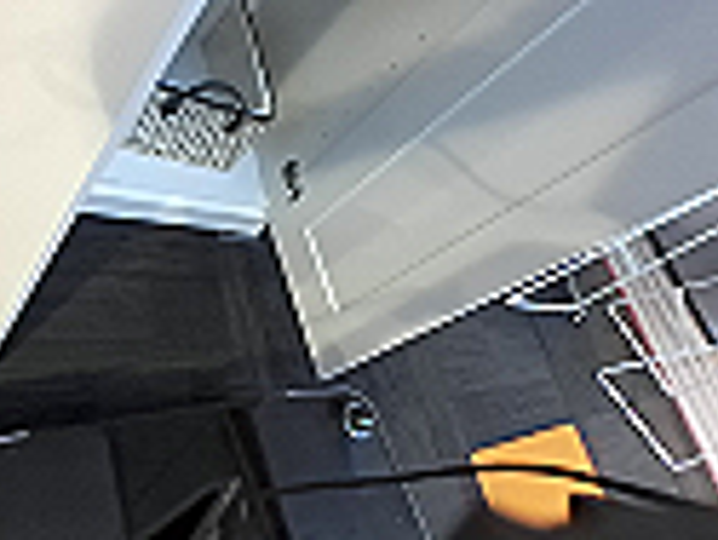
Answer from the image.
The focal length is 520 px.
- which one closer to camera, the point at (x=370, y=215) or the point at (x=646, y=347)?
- the point at (x=370, y=215)
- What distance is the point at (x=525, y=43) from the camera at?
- 752 mm
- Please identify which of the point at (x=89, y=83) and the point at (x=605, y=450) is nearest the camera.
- the point at (x=89, y=83)
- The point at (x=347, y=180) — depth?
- 986 mm
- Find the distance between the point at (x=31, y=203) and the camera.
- 392 mm
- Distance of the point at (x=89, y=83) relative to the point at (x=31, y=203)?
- 143 mm
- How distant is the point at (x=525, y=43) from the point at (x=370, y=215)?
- 359 mm
